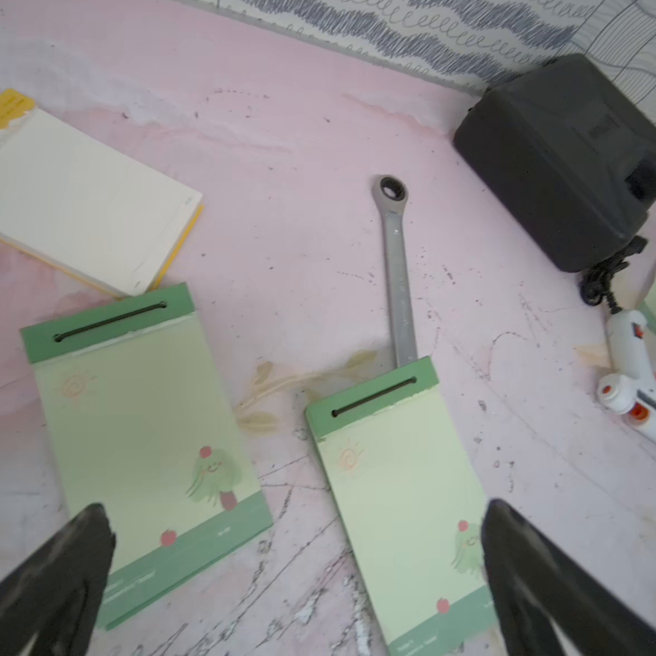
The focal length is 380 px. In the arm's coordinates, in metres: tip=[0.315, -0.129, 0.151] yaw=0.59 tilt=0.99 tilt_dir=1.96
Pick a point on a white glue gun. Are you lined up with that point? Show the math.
White glue gun: at (629, 391)
Going straight down, the gripper lands at: (228, 526)
Gap right in the picture ≈ 0.332 m
Gap up in the picture ≈ 0.091 m
Picture right, in the arm's axes = (cos(yaw), sin(yaw)) = (cos(0.59), sin(0.59)) = (0.831, 0.556)
Picture up, in the arm's axes = (-sin(yaw), cos(yaw)) = (-0.556, 0.831)
Move = gap right * picture right + gap up * picture up = 0.332 * (0.831, 0.556) + 0.091 * (-0.556, 0.831) = (0.225, 0.260) m
Goal = tip + move = (0.315, -0.129) + (0.225, 0.260) = (0.540, 0.131) m
Length of the move = sqrt(0.225^2 + 0.260^2) = 0.344 m
Lined up (within 0.02 m)? 0.344 >= 0.02, so no
